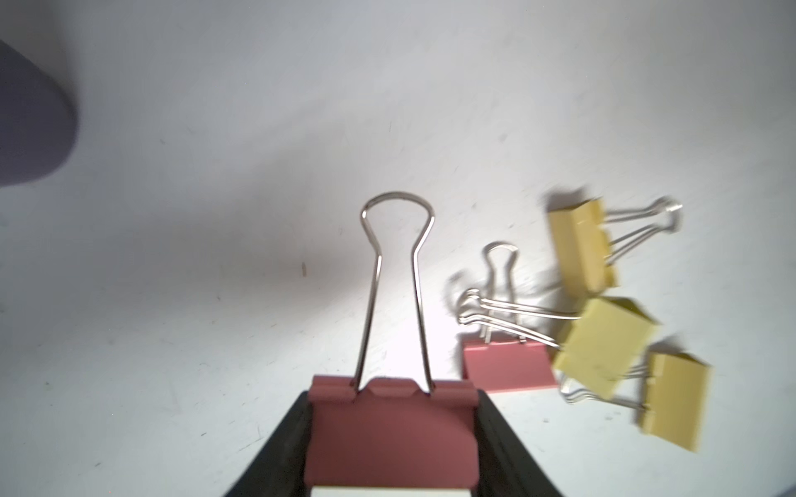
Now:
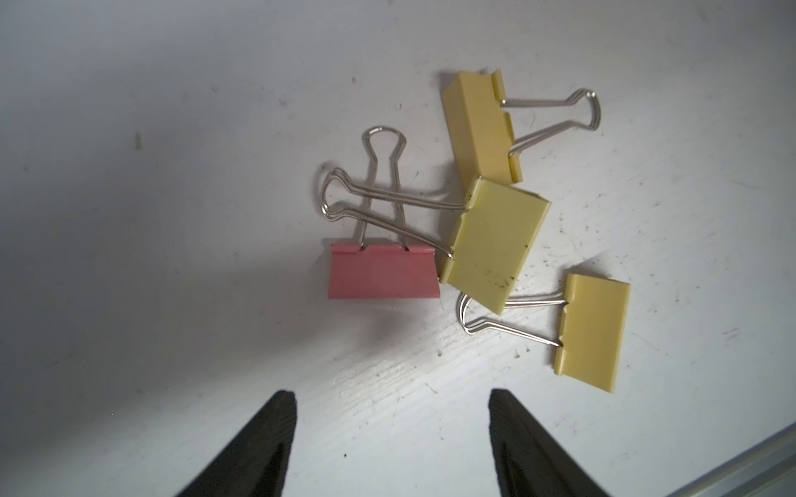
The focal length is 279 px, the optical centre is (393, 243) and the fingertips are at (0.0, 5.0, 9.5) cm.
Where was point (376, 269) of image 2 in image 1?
[500, 361]
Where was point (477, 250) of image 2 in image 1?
[588, 349]
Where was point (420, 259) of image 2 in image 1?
[534, 351]
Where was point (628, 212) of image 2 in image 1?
[700, 296]
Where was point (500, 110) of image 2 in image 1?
[598, 228]
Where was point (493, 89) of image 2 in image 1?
[594, 212]
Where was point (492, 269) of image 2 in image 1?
[601, 366]
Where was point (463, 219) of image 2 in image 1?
[576, 325]
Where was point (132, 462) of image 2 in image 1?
out of view
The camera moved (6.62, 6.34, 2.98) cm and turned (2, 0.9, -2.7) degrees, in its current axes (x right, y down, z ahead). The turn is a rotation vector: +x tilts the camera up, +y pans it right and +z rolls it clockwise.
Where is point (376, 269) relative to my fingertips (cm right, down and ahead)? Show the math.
Same point in image 1: (500, 361)
Lens distortion: small
Corrected for the turn = (500, 361) rotated by (-2, -0.9, 2.7) degrees = (491, 377)
Shift in x = 491 − 376 = 115 px
Pixels from centre = 491 − 393 = 98 px
Depth = (focal length × move right − pixels from centre × move ahead) / shift = (279 × 6.62 − 98 × 2.98) / 115 = (1846.98 − 292.04) / 115 = 1554.94 / 115 = 13.5 cm
Right of the camera = (x − centre x) × depth / focal length = (376 − 393) × 13.5 / 279 = -0.8 cm
Down from the camera = (y − centre y) × depth / focal length = (269 − 243) × 13.5 / 279 = 1.3 cm
Offset = (right, down, depth) − fingertips = (-0.8, 1.3, 13.5) − (0.0, 5.0, 9.5) = (-0.8, -3.7, 4.0) cm
Between the fingers? no
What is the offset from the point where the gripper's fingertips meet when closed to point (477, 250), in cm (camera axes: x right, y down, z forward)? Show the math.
Same point in image 1: (588, 349)
Lens distortion: small
Corrected for the turn = (588, 349) rotated by (-2, -0.9, 2.7) degrees = (579, 368)
Shift in y = 368 − 250 = 118 px
Pixels from centre = 368 − 243 = 125 px
Depth = (focal length × move down − pixels from centre × move ahead) / shift = (279 × 6.34 − 125 × 2.98) / 118 = (1768.86 − 372.5) / 118 = 1396.36 / 118 = 11.8 cm
Right of the camera = (x − centre x) × depth / focal length = (477 − 393) × 11.8 / 279 = 3.6 cm
Down from the camera = (y − centre y) × depth / focal length = (250 − 243) × 11.8 / 279 = 0.3 cm
Offset = (right, down, depth) − fingertips = (3.6, 0.3, 11.8) − (0.0, 5.0, 9.5) = (3.6, -4.7, 2.3) cm
Between the fingers? no
